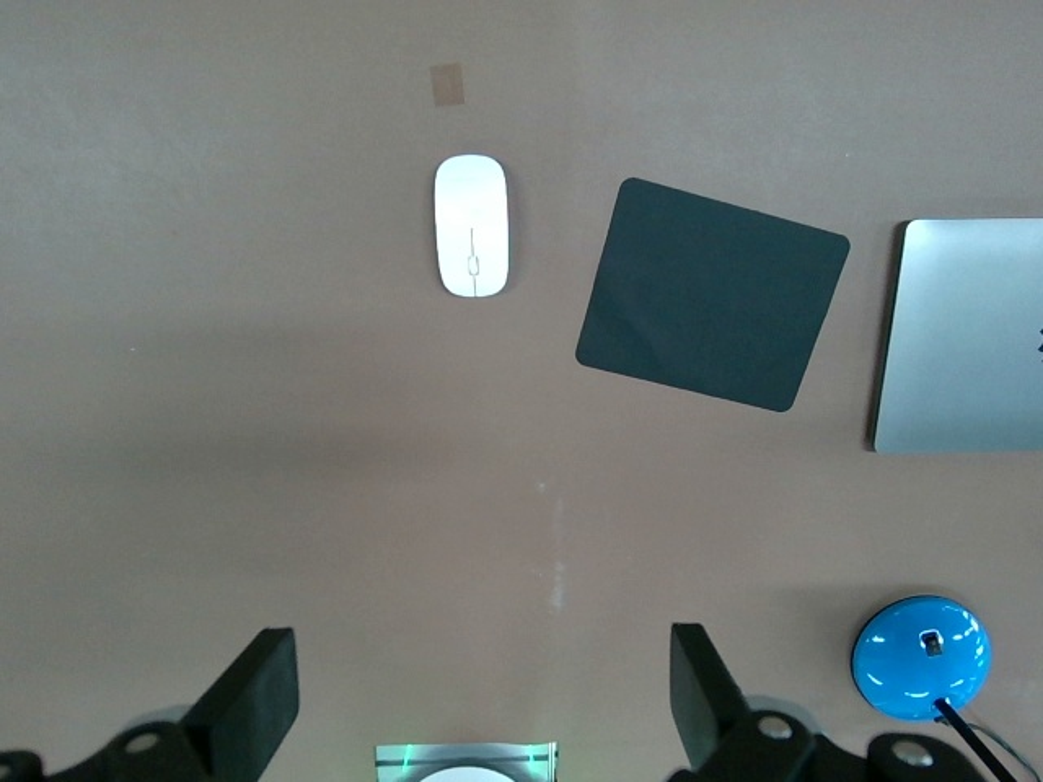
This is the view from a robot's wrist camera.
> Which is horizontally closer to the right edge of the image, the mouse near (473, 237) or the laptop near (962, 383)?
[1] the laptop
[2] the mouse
[1]
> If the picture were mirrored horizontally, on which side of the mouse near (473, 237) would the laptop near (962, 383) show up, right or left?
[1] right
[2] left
[2]
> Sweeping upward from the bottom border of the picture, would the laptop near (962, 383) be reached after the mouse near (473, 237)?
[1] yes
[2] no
[2]
